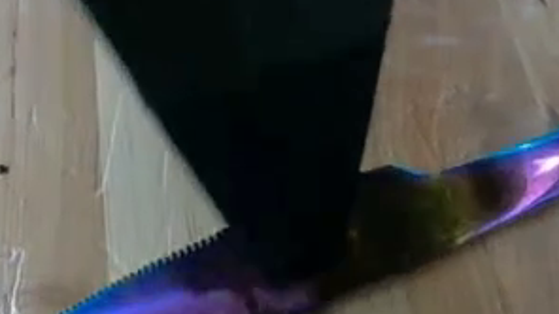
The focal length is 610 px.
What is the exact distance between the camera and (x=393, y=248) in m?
0.107

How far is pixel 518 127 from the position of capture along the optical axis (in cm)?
11.2

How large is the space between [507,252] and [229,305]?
0.048 meters

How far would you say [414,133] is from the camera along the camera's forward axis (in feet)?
0.375

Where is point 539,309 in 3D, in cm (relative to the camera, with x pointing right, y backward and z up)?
(4.1, -9.8, -2.4)

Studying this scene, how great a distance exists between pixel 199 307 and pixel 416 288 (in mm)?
39

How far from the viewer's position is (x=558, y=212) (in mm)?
104

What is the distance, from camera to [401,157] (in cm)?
11.3

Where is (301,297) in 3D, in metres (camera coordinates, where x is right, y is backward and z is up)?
(0.004, -0.108, -0.025)

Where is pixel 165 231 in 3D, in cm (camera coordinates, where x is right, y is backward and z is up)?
(-2.2, -11.6, -1.4)

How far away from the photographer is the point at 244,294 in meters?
0.110

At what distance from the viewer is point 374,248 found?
10.8 centimetres

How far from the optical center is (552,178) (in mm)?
106

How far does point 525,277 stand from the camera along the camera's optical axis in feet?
0.330
